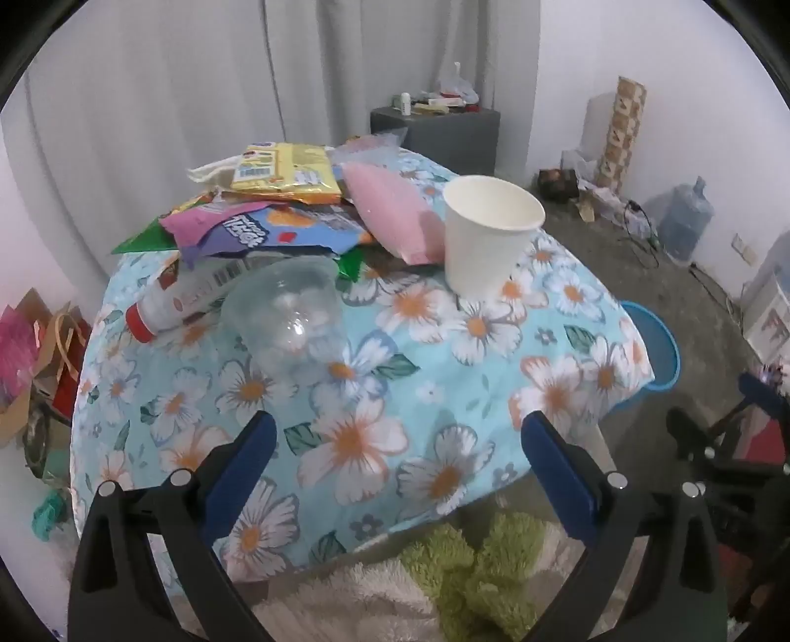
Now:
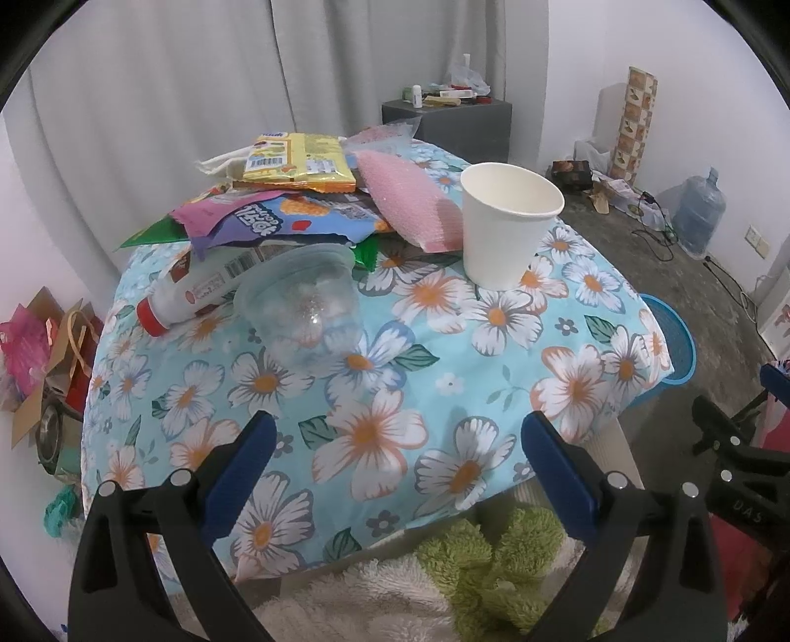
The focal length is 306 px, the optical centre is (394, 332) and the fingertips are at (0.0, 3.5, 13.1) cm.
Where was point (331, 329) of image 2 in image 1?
[316, 338]
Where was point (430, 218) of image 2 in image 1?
[414, 230]
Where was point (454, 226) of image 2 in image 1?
[437, 239]
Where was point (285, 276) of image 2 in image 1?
[271, 286]
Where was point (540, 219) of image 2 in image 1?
[521, 232]
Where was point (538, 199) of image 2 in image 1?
[520, 213]
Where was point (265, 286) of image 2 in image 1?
[252, 295]
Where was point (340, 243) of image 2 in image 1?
[325, 255]
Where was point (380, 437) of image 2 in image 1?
[363, 443]
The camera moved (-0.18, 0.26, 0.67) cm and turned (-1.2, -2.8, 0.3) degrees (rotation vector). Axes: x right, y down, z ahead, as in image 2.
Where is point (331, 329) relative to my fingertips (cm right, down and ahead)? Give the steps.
Match in image 1: (316, 338)
Lens distortion: small
Without the rotation = (316, 338) rotated by (1.2, 2.8, -0.3) degrees = (332, 332)
Disparity in y = 332 - 329 = 3 px, too small to triangulate
Depth: about 21.4 cm
Right of the camera = (x - centre x) * depth / focal length = (331 - 394) * 21.4 / 306 = -4.4 cm
Down from the camera = (y - centre y) * depth / focal length = (329 - 332) * 21.4 / 306 = -0.2 cm
Offset = (right, down, depth) - fingertips = (-4.4, -0.2, 21.4) - (0.0, 3.5, 13.1) = (-4.4, -3.7, 8.3) cm
If I closed now, would that point be between the fingertips? no
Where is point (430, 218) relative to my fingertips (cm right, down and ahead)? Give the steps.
Match in image 1: (414, 230)
Lens distortion: small
Without the rotation = (414, 230) rotated by (1.2, 2.8, -0.3) degrees = (429, 222)
Disparity in y = 222 - 218 = 4 px, too small to triangulate
Depth: about 24.8 cm
Right of the camera: about 3.1 cm
Down from the camera: about -9.8 cm
Offset = (right, down, depth) - fingertips = (3.1, -9.8, 24.8) - (0.0, 3.5, 13.1) = (3.1, -13.3, 11.7) cm
If I closed now, would that point be between the fingertips? no
